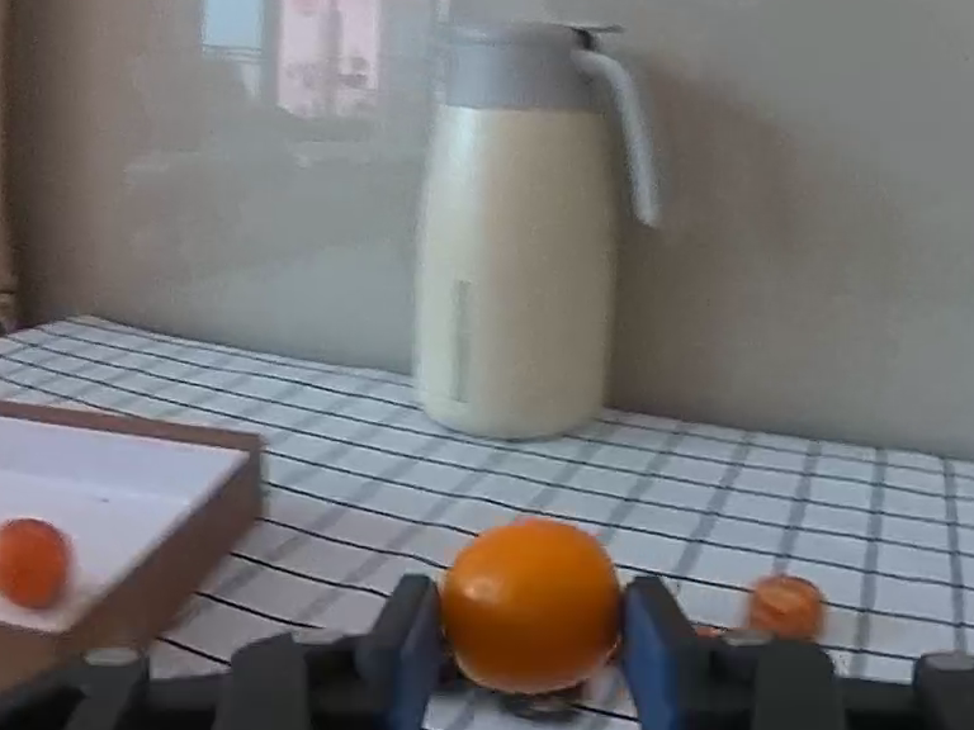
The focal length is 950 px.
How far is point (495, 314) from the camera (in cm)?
60.1
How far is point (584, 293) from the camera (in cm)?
61.4
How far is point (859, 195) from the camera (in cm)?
61.2
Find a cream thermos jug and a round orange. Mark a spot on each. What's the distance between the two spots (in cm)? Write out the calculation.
Cream thermos jug: at (516, 252), depth ≈ 59.2 cm
Round orange: at (23, 550), depth ≈ 37.0 cm
Gap in the image plane ≈ 26.5 cm
Depth gap = 59.2 - 37.0 = 22.2 cm
Straight-line distance = sqrt(gap in the image plane^2 + depth gap^2) = sqrt(26.5^2 + 22.2^2) = 34.6 cm
